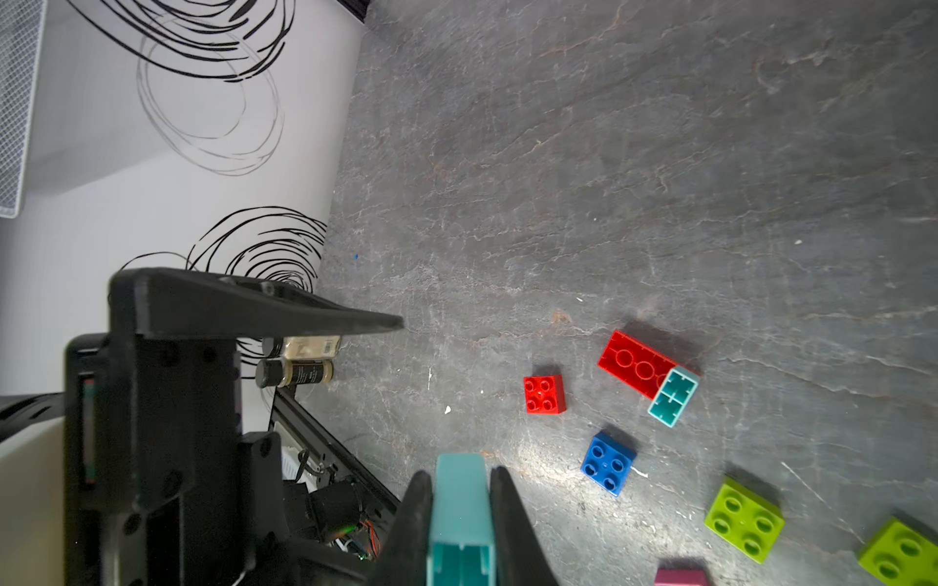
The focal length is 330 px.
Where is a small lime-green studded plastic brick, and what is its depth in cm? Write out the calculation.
Location: (744, 517)
Endpoints: (730, 542), (758, 496)
Size in pixels = sqrt((758 - 730)^2 + (542 - 496)^2) = 54 px
True size: about 3.4 cm
Depth = focal length * true size / size in pixels = 330 * 3.4 / 54 = 20.8 cm
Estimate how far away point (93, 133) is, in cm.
43.3
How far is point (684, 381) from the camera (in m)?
0.205
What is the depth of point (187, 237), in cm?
52.6
